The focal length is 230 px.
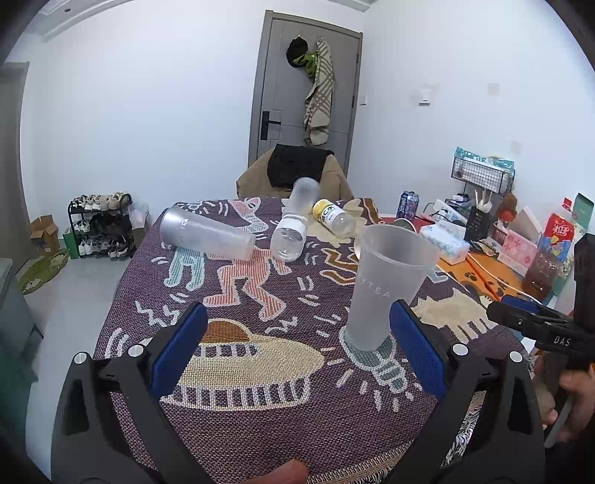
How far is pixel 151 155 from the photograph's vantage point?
149.1cm

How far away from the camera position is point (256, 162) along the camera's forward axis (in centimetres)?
118.2

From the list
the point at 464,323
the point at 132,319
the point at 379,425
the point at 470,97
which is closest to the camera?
the point at 379,425

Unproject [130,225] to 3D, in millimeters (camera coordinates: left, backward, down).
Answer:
(1378, -1515, -113)

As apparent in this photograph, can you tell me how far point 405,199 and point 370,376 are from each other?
596 mm

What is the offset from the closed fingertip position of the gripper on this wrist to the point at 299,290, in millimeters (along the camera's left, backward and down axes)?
(-4, -243, 51)

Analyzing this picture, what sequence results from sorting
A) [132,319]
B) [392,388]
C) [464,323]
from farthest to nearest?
1. [464,323]
2. [132,319]
3. [392,388]

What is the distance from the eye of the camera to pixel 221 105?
4.915ft

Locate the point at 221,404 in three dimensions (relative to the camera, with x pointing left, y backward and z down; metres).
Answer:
(0.080, -0.182, 0.172)

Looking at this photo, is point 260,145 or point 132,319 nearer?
point 132,319

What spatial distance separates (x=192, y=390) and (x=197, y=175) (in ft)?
5.893

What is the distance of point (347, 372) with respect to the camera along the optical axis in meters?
0.238

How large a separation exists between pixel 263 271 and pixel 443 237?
18.98 inches

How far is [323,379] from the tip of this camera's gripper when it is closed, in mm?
165

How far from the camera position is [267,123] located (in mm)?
1665

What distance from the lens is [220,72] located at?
53.61 inches

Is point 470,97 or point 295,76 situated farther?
point 295,76

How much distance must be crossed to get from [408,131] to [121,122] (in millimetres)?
2171

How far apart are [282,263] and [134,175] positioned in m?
1.800

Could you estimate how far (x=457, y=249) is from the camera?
0.489 metres

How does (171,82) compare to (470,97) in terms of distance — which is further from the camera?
(171,82)

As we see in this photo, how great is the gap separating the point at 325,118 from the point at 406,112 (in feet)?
2.116

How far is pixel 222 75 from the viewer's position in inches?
54.29

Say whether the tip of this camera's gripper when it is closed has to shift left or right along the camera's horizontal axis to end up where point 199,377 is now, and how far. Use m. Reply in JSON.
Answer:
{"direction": "left", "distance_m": 0.110}

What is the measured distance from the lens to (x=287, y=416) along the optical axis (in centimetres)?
18.2

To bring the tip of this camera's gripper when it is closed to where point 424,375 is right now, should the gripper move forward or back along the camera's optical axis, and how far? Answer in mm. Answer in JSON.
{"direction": "back", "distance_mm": 62}

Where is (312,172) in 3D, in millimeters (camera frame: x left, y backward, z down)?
(-74, -1121, -334)
